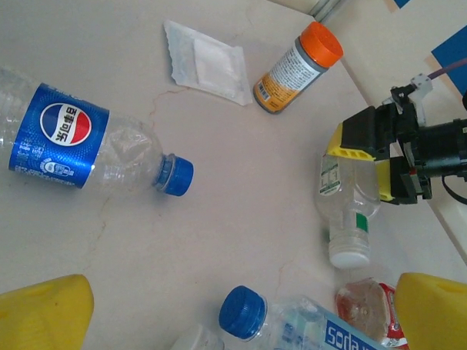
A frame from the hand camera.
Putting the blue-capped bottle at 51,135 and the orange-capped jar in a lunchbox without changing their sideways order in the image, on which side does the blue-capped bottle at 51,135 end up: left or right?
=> left
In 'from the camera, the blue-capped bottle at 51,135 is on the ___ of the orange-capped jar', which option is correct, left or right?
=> left
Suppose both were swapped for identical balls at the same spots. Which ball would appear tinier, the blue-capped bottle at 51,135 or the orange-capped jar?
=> the orange-capped jar
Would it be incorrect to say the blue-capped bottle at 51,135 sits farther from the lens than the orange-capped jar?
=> yes
